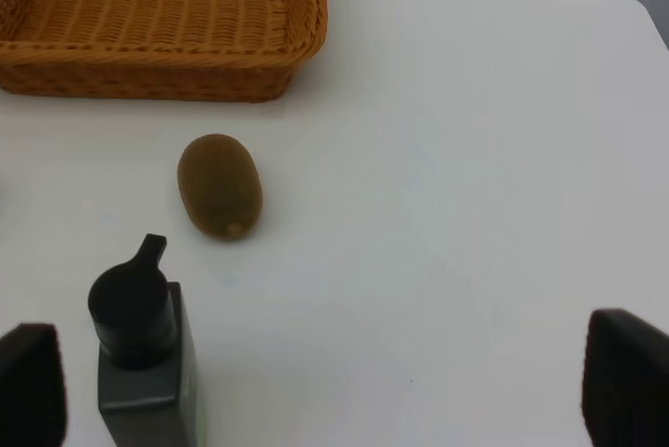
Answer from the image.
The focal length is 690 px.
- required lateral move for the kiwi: left
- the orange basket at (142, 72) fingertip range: 43 centimeters
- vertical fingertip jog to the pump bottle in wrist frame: down: 10 centimeters
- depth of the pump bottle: 28 centimeters
